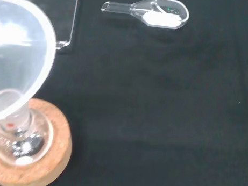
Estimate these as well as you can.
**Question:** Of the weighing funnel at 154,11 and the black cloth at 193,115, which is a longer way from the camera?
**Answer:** weighing funnel

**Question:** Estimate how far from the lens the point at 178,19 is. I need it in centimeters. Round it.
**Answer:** 41

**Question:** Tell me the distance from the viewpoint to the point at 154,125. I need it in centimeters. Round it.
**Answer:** 35

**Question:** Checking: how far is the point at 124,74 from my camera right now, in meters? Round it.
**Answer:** 0.37

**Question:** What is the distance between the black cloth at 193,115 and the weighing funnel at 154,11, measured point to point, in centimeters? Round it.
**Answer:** 15

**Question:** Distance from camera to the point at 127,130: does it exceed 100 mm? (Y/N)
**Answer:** Y

